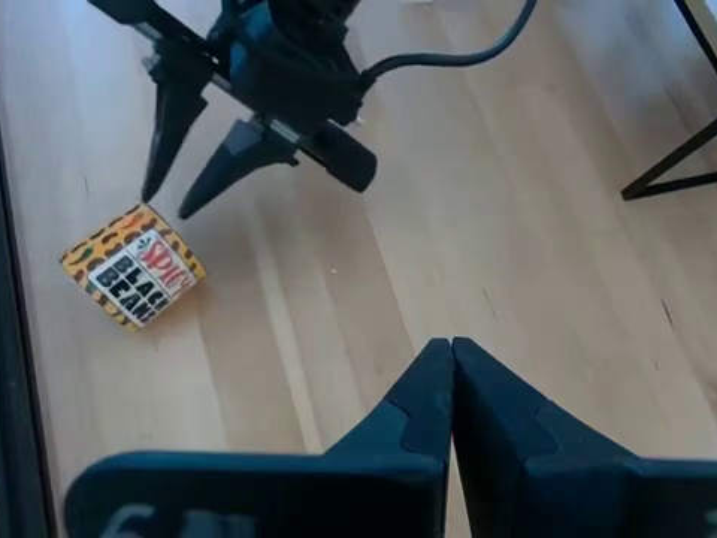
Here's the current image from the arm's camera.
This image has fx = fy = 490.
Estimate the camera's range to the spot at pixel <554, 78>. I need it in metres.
Around 0.486 metres

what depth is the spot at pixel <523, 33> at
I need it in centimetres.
Around 50.2 centimetres

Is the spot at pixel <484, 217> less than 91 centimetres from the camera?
Yes

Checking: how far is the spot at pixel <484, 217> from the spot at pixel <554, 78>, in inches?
Around 7.6 inches

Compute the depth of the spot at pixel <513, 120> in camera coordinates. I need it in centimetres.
Around 45.8 centimetres

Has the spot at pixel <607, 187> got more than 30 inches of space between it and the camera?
No

